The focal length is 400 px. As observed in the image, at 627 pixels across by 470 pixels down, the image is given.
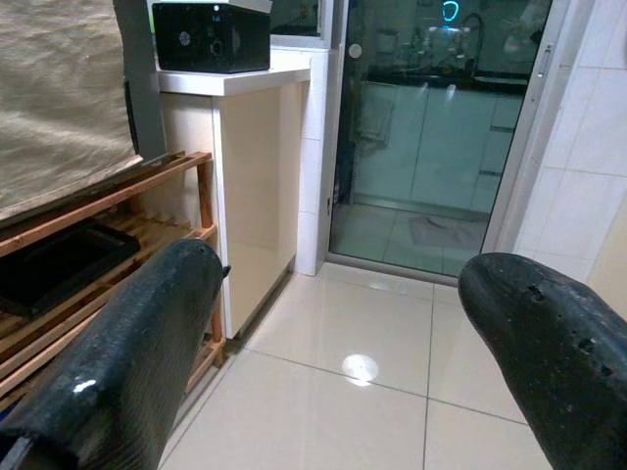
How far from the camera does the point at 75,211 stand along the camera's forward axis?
54.8cm

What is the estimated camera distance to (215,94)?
0.782 m

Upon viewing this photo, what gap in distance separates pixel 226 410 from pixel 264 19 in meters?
0.927

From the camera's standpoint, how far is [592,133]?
3.142 feet

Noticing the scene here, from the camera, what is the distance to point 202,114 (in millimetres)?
829

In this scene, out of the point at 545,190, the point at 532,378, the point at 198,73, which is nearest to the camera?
the point at 532,378

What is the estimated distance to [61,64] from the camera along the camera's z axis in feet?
1.636

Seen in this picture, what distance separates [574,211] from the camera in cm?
103.5

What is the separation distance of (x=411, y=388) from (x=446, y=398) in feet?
0.277

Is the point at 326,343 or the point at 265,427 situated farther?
the point at 326,343

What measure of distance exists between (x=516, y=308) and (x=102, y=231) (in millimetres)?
769

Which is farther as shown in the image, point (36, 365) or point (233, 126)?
point (233, 126)

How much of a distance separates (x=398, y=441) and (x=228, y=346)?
52.0cm

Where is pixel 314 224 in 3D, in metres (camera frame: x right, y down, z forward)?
(0.011, -0.012, 1.363)

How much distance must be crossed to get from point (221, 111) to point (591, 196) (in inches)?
36.84

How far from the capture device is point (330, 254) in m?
1.531

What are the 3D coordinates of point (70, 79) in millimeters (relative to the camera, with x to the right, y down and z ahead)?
(-313, -192, 514)

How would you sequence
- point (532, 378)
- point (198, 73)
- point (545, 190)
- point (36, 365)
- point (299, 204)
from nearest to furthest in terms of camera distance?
point (532, 378)
point (36, 365)
point (198, 73)
point (545, 190)
point (299, 204)

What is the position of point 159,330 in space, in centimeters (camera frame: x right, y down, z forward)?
(-2.6, 1.8, 6.7)

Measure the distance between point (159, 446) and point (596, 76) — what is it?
1.159m

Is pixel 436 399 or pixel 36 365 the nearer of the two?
pixel 36 365

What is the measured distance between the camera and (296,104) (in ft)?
3.776

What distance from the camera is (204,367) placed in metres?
1.006
